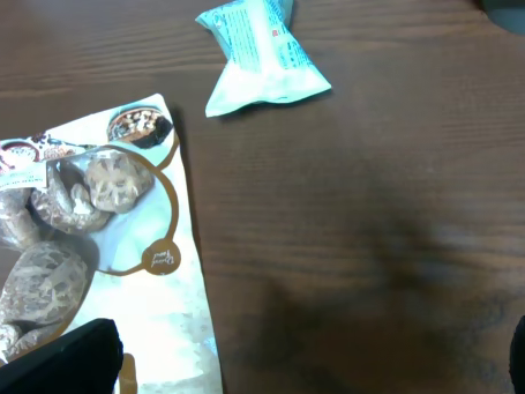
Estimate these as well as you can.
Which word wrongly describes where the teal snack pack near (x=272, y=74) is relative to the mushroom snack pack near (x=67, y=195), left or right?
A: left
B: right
A
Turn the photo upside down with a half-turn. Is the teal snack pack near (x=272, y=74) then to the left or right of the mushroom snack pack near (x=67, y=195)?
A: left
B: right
A
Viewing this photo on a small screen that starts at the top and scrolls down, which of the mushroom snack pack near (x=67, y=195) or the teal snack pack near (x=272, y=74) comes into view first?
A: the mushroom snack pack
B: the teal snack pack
B
